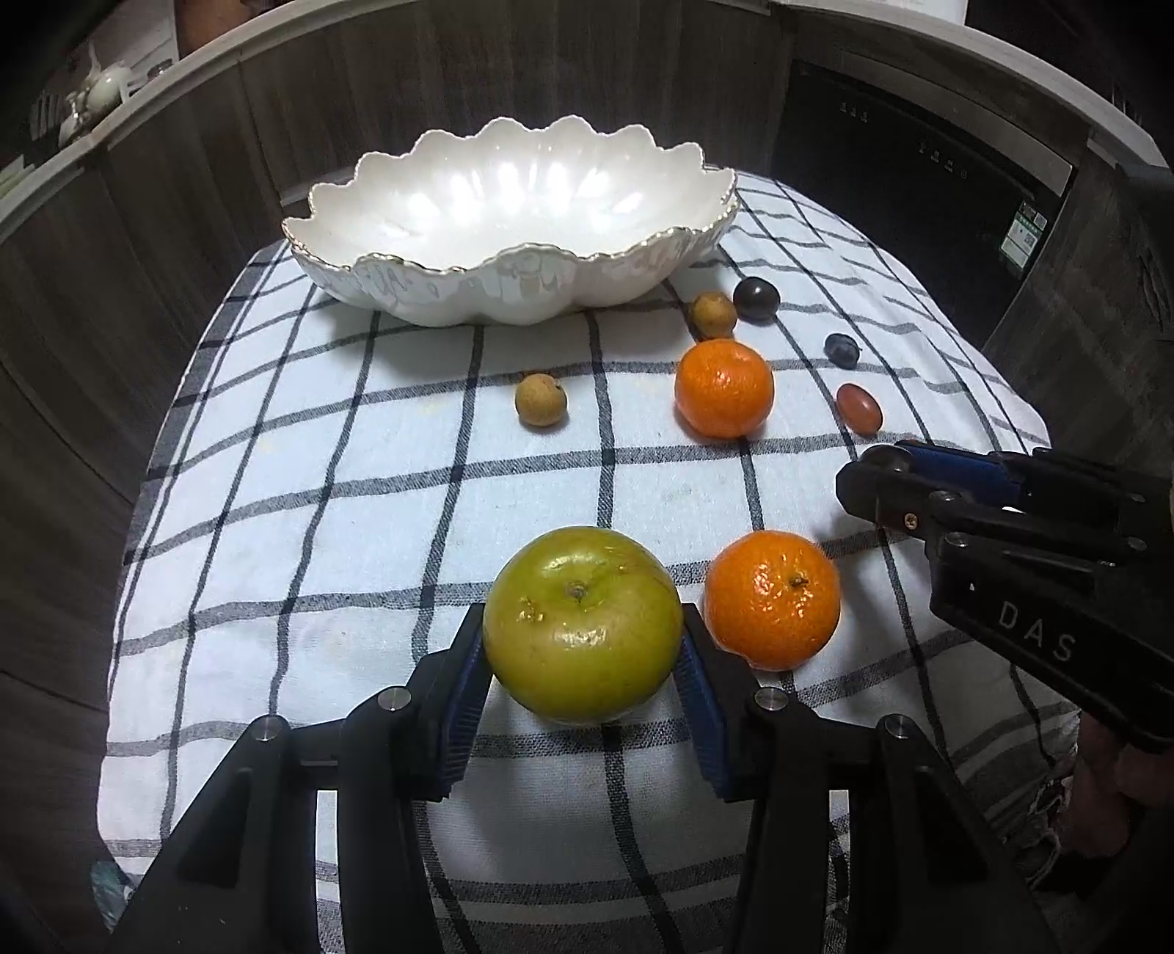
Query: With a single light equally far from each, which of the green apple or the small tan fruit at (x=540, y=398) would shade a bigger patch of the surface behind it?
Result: The green apple
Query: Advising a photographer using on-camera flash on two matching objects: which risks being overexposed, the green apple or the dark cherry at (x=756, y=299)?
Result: The green apple
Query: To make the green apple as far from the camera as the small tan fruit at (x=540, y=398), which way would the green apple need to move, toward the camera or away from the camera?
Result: Away from the camera
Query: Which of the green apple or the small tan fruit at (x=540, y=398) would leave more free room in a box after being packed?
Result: The small tan fruit
